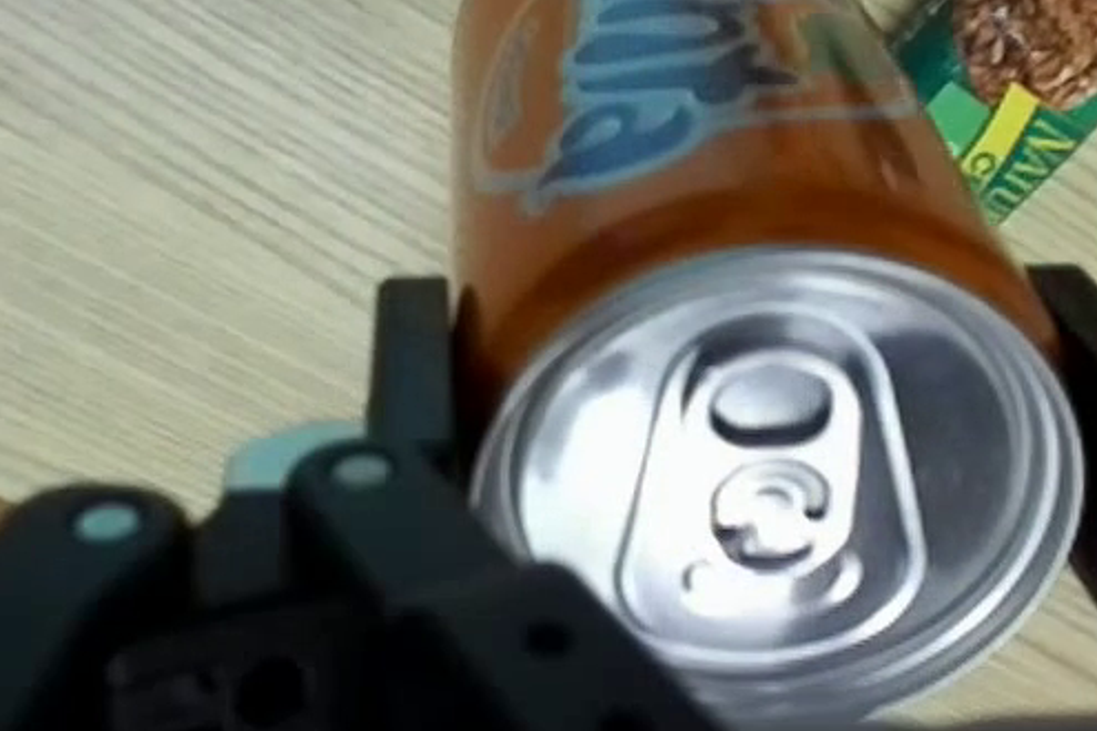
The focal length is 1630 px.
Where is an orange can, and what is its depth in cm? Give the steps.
Location: (761, 388)
Edges: (479, 450), (953, 164)
Size in the image = sqrt((953 - 479)^2 + (450 - 164)^2) = 554 px
Actual size ≈ 5.2 cm
Distance from the camera = focal length * actual size / size in the image = 1630 * 5.2 / 554 = 15.3 cm
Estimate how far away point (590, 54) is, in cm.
16.8
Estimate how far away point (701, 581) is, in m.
0.15
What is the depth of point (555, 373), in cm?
13.9
